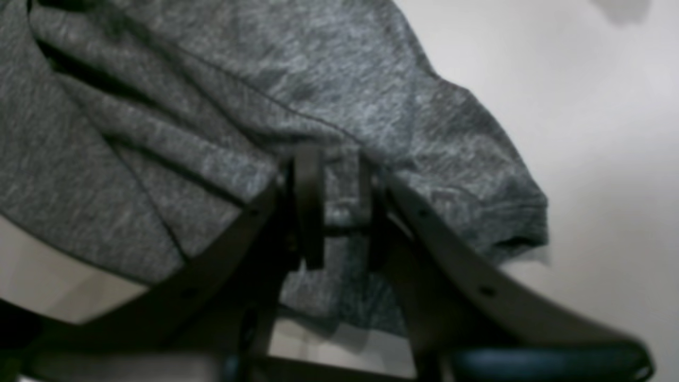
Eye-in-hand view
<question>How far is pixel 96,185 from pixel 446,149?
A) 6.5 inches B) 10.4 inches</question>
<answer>A</answer>
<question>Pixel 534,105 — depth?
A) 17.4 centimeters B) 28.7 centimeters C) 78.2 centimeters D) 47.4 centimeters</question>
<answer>A</answer>
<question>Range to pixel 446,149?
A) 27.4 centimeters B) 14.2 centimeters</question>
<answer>B</answer>
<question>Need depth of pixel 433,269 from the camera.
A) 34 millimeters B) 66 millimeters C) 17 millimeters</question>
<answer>B</answer>
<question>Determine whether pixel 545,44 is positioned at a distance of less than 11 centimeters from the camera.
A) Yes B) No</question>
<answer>B</answer>
